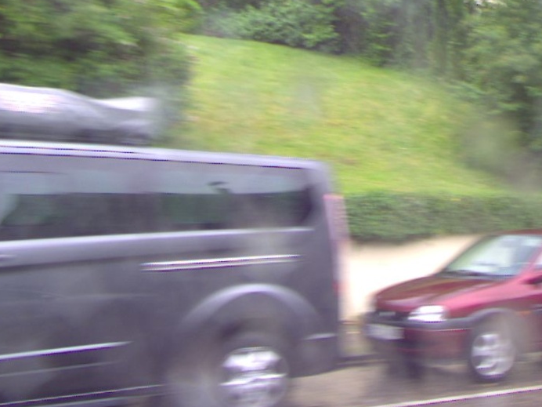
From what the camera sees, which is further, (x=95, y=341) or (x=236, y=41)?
(x=236, y=41)

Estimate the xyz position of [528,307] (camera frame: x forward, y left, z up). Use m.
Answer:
(7.22, -2.47, -0.96)

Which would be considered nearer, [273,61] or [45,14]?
[45,14]

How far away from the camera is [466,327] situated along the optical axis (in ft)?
22.9

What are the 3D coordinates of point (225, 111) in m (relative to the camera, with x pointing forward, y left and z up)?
(14.19, 0.83, 1.61)

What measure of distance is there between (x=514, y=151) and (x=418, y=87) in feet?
16.7

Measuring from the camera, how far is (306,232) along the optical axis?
603 cm

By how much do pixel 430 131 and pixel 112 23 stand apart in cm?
775

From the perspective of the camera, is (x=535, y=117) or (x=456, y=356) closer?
(x=456, y=356)

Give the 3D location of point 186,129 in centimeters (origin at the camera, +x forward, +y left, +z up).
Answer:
(1283, 138, 117)

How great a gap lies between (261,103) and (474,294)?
338 inches

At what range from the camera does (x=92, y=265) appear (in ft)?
17.1

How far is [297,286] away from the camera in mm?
5774

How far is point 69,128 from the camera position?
5.69m

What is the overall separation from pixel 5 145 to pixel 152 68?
5.39m

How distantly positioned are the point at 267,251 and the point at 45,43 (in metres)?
5.31

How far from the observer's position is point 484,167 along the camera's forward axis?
14138 millimetres

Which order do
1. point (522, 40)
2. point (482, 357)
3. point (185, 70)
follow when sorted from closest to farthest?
point (482, 357) < point (185, 70) < point (522, 40)

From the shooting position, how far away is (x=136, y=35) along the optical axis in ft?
34.8

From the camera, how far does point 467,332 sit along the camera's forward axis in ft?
22.9

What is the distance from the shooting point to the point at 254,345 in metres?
5.70

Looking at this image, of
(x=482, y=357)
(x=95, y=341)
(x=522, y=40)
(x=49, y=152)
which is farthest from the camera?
(x=522, y=40)

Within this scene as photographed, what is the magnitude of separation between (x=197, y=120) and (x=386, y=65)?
9407 millimetres
